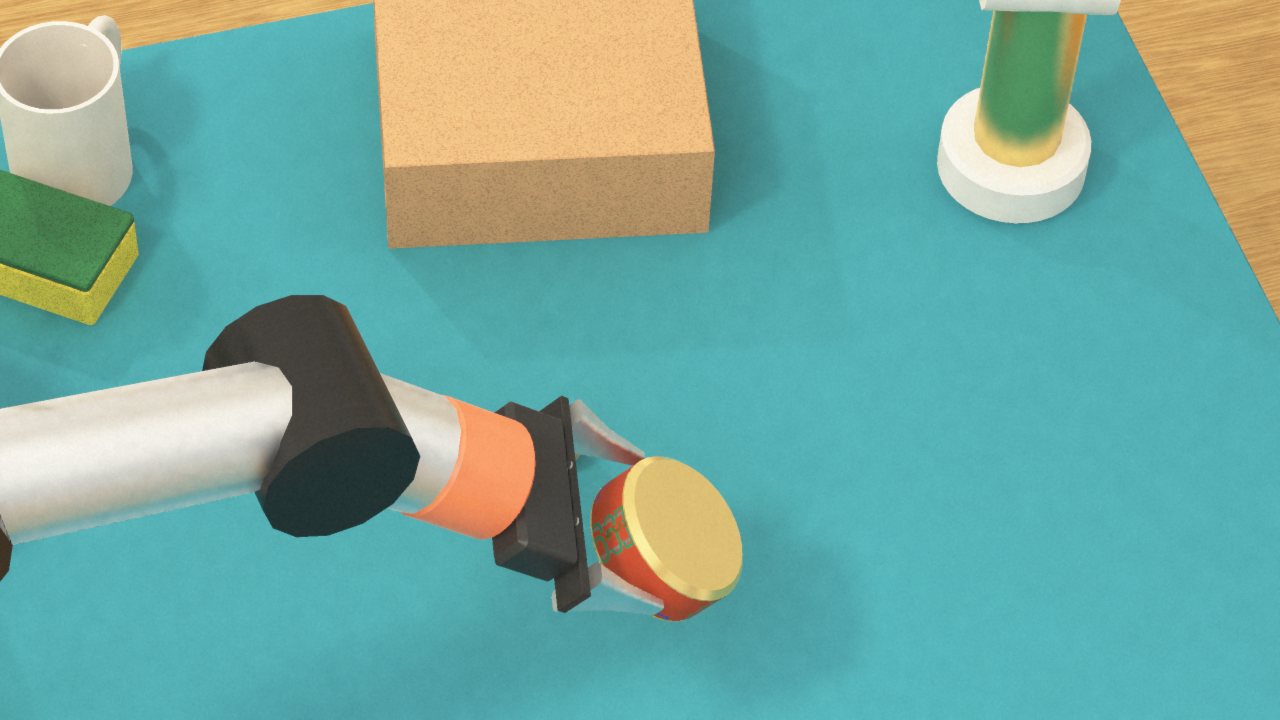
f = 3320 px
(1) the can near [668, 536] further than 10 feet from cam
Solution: No
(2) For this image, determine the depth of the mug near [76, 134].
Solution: ~7 feet
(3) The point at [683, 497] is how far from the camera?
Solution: ~6 feet
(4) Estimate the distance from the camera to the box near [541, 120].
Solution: ~7 feet
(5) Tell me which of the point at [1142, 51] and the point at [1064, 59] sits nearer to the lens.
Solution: The point at [1064, 59]
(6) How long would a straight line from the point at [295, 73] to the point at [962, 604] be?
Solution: ~2 feet
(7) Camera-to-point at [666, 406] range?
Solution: ~7 feet
